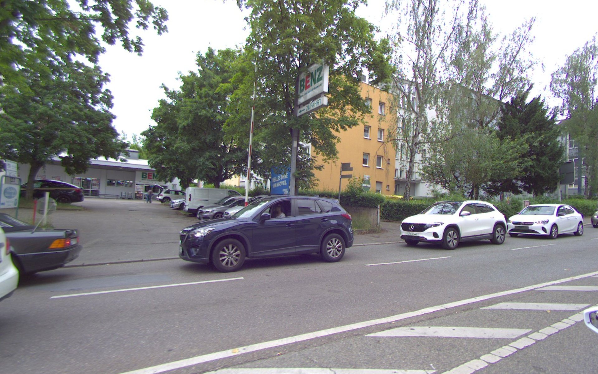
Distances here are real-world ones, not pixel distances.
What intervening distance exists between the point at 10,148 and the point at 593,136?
176 feet

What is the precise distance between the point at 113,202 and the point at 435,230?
86.4 ft

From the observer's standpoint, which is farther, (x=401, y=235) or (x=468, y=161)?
(x=468, y=161)

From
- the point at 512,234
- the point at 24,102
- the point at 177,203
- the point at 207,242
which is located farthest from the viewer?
the point at 177,203

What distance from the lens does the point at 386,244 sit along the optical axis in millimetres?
11079

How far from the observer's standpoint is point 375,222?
1424cm

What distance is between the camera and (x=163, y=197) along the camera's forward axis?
34.2 metres

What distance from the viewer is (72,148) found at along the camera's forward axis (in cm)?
1994

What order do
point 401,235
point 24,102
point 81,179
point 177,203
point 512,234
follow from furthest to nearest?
point 81,179, point 177,203, point 24,102, point 512,234, point 401,235

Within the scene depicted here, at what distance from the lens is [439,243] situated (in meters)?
10.1

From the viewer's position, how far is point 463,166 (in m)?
20.6

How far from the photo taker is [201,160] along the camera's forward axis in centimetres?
1899

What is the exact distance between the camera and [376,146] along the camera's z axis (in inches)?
1267

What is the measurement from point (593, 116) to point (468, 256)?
3547 centimetres

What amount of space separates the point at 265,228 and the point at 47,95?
61.9 feet

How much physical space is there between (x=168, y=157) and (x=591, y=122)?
134ft

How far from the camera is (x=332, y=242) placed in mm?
7989

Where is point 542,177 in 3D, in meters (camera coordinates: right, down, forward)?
(17.99, -0.87, 22.87)

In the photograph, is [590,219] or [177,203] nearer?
[590,219]

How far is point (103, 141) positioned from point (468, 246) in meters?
21.7

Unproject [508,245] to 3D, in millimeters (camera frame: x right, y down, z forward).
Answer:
(7239, 1869, 10693)

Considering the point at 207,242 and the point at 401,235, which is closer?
the point at 207,242

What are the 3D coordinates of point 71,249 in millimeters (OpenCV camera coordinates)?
(-4507, 1137, 6013)
